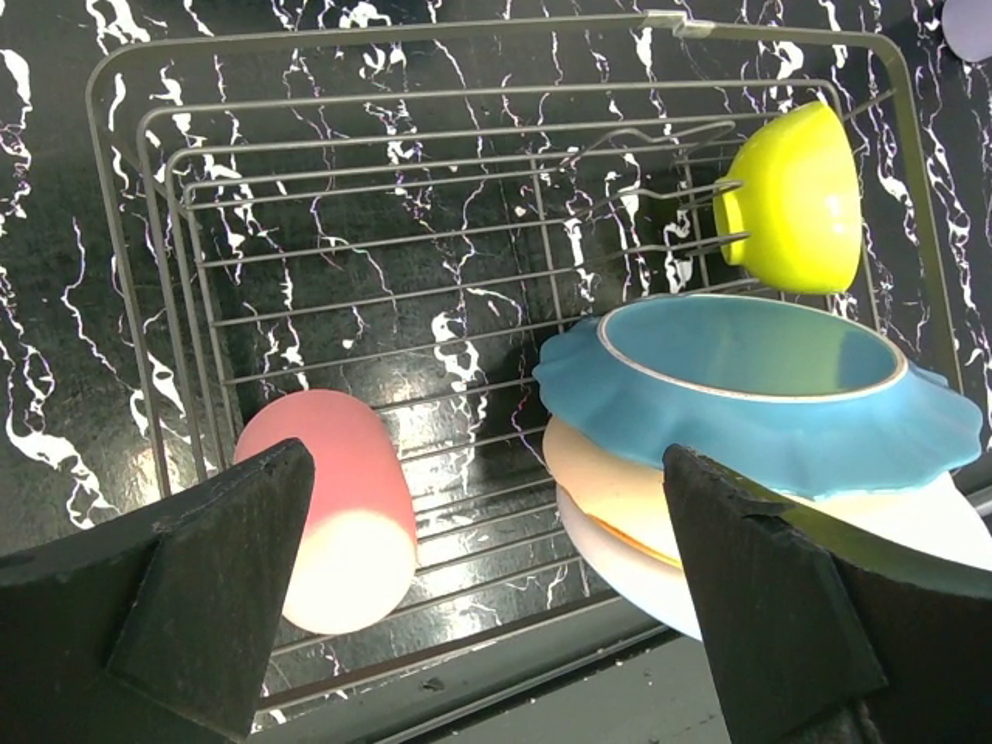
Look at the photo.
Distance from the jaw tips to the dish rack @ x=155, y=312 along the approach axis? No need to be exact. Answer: 0.15 meters along the approach axis.
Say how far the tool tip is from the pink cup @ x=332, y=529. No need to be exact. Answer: The fingertips are 0.09 meters from the pink cup @ x=332, y=529.
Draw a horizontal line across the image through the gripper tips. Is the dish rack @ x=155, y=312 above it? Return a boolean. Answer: True.
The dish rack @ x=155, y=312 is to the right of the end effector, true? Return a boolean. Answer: False
